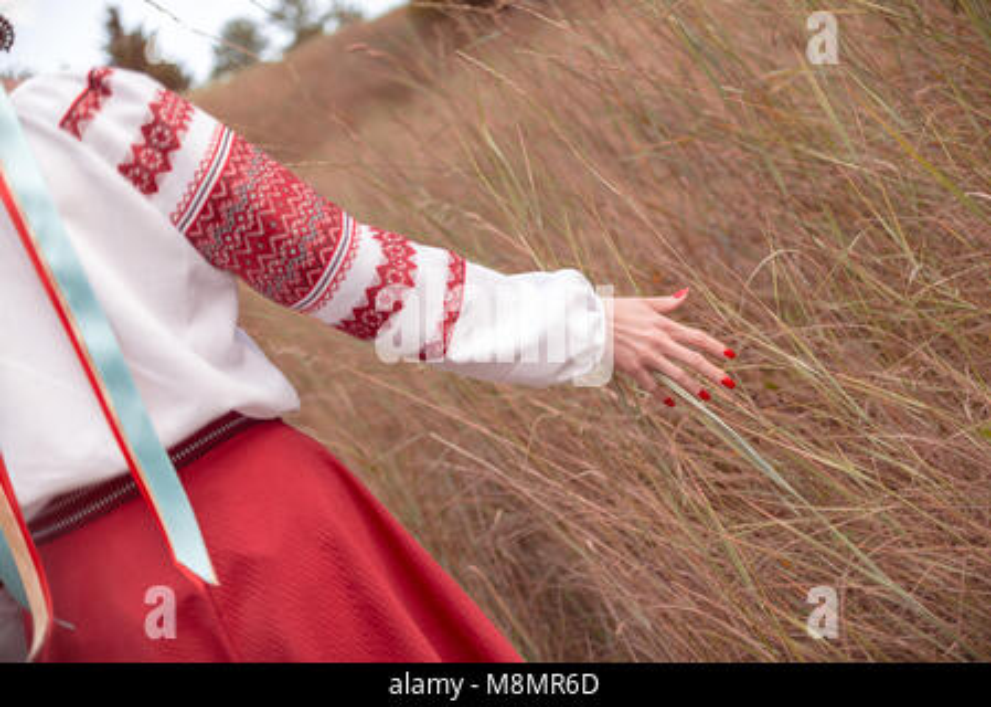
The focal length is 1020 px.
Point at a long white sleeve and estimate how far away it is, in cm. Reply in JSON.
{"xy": [341, 252], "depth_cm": 101.8}
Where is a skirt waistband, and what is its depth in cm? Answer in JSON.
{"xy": [124, 484], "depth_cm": 101.0}
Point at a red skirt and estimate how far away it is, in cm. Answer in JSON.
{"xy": [265, 571], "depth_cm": 102.0}
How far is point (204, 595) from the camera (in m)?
0.98
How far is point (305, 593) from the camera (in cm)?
102.9
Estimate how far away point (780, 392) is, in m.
1.46
